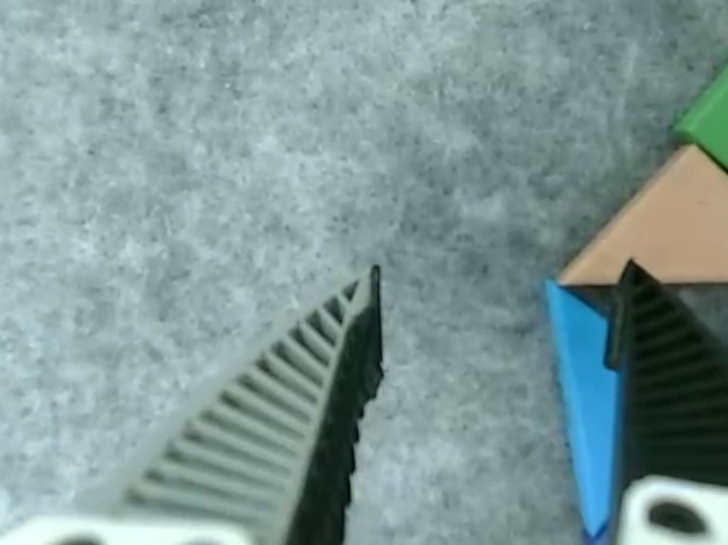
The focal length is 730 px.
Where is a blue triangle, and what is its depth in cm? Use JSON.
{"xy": [579, 399], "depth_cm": 13.2}
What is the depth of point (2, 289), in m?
0.140
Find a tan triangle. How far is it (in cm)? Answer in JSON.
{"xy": [696, 234], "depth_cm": 12.7}
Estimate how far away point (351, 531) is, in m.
0.141
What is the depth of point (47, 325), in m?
0.140
